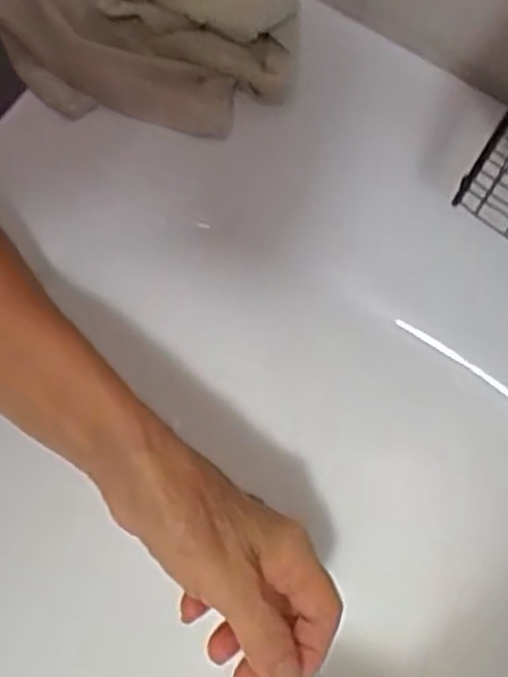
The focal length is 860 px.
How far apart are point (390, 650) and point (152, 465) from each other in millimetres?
201

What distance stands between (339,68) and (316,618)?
0.906ft

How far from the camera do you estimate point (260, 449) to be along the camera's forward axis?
471 mm

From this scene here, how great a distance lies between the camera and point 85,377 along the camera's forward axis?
13.80 inches

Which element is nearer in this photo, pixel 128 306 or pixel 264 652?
pixel 264 652

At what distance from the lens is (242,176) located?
44.1cm

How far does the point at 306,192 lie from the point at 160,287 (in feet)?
0.291

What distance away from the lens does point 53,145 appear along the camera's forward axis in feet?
1.417

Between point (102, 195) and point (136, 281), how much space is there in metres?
0.045

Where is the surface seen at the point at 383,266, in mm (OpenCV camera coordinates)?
(65, -36, 431)

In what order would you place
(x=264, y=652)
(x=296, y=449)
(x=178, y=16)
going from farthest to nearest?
(x=296, y=449), (x=178, y=16), (x=264, y=652)

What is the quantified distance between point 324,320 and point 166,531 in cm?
15.2

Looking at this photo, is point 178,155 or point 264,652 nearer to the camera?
point 264,652

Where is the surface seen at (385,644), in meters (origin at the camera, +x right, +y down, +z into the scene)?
(0.072, 0.166, 0.462)

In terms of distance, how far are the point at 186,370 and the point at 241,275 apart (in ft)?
0.198

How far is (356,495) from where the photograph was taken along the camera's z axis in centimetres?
46.2

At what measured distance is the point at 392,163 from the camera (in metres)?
0.437

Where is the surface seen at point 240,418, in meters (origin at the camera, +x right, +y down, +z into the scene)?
(-0.007, 0.044, 0.468)

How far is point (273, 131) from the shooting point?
1.459 feet

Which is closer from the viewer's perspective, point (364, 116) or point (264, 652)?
point (264, 652)

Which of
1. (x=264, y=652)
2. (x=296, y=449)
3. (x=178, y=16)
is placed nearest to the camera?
(x=264, y=652)

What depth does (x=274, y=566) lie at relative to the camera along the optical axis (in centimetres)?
35.6

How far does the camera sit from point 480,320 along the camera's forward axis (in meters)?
0.421
